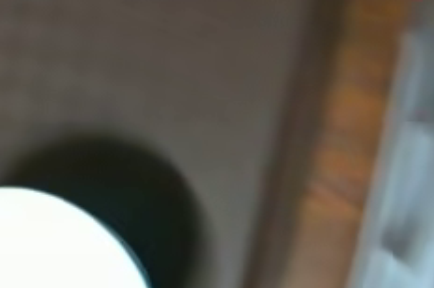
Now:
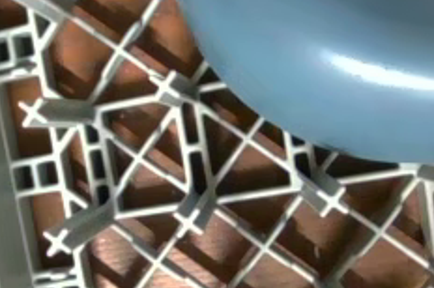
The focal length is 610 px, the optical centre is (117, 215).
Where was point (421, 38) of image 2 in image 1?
out of view
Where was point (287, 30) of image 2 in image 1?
out of view
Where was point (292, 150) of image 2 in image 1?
out of view
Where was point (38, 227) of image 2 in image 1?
out of view
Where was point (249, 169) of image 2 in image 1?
out of view
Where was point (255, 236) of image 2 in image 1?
out of view
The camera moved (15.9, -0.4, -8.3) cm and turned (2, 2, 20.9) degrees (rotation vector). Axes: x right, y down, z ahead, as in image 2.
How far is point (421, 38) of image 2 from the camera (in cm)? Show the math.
In image 1: out of view, so can't triangulate
Depth ~ 19.1 cm
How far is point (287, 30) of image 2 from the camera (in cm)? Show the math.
In image 1: out of view, so can't triangulate
Depth ~ 20.4 cm
